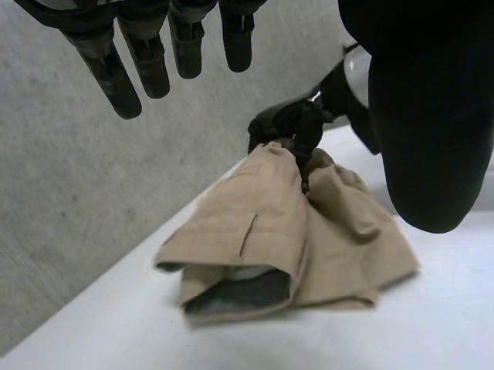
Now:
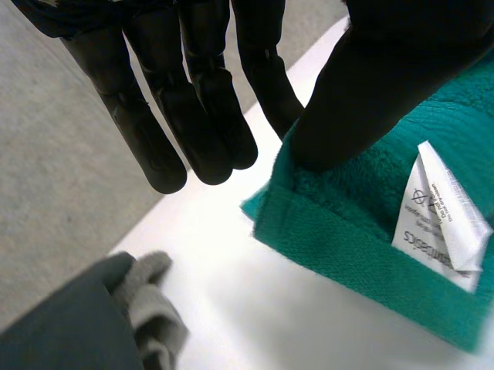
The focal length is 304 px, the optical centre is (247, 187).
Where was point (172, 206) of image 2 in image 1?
[40, 349]
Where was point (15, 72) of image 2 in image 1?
out of view
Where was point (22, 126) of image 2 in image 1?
out of view
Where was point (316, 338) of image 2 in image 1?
out of view
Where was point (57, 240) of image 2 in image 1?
out of view
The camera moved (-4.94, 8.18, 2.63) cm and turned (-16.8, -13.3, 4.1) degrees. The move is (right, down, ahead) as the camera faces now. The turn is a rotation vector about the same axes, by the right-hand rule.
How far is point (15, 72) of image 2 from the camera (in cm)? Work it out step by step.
Same point in image 1: out of view, so can't triangulate
Depth by eye ≈ 51.0 cm
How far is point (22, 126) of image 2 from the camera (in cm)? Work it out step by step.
Same point in image 1: out of view, so can't triangulate
Depth by eye ≈ 52.1 cm
